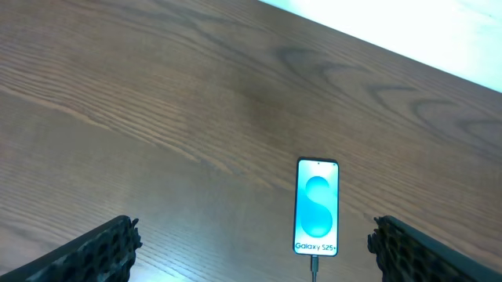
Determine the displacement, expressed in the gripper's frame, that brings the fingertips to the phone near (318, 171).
right: 0.114 m; down: 0.171 m; forward: 0.308 m
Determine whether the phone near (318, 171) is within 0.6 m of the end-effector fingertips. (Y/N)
Y
